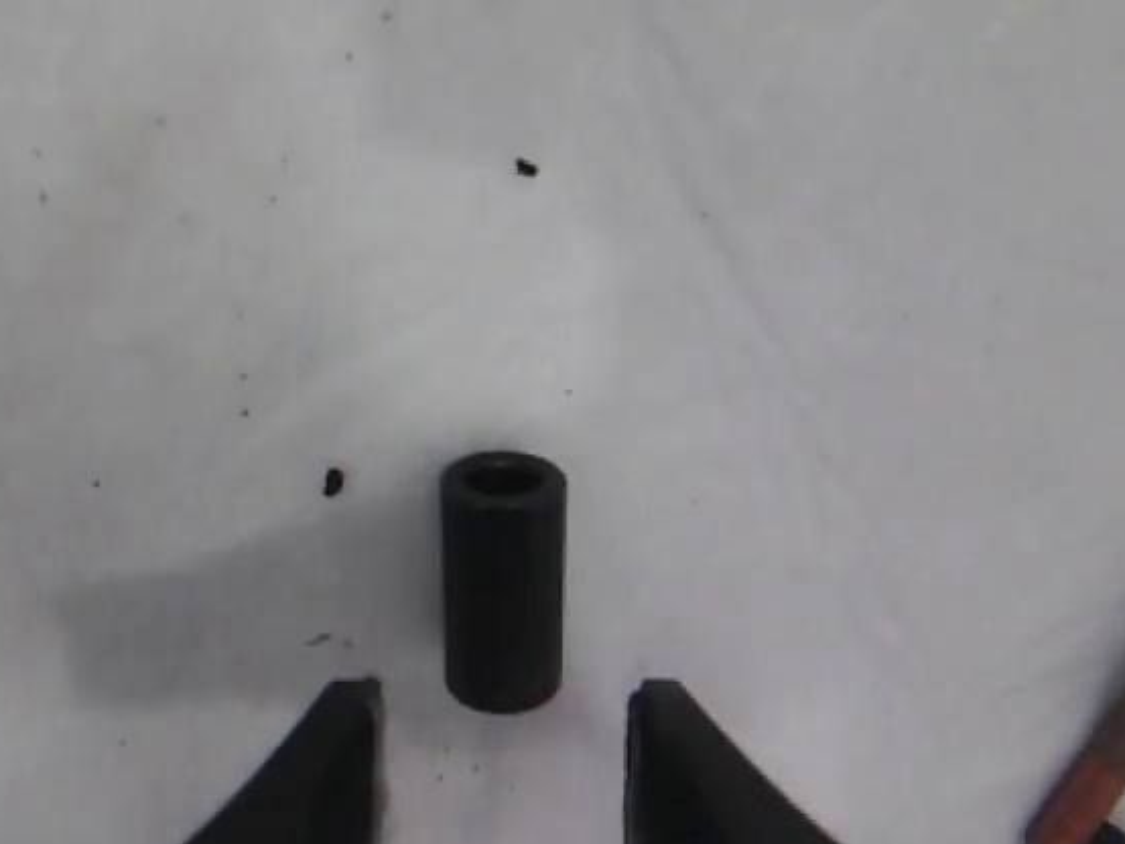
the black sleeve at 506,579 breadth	1.8 centimeters.
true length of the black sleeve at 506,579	4.1 centimeters.
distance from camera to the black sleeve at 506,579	14.4 centimeters.
